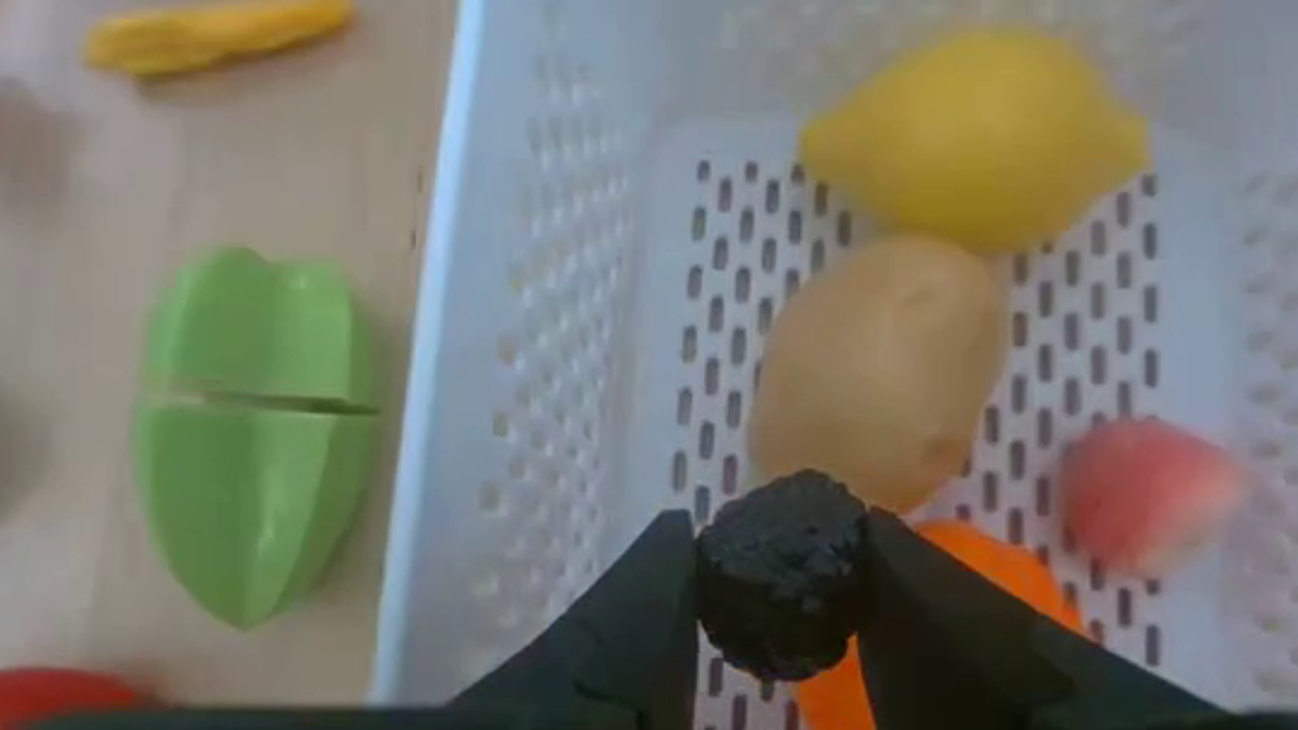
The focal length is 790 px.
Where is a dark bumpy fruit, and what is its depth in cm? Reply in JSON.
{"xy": [784, 596], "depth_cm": 9.1}
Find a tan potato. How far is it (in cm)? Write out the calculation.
Location: (885, 349)
Opposite edges: (769, 336), (989, 395)
Size in the image = sqrt((989 - 769)^2 + (395 - 336)^2) = 228 px
True size ≈ 4.3 cm
Depth = focal length * true size / size in the image = 790 * 4.3 / 228 = 14.9 cm
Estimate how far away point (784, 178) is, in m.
0.184
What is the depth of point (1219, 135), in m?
0.166
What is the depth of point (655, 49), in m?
0.161
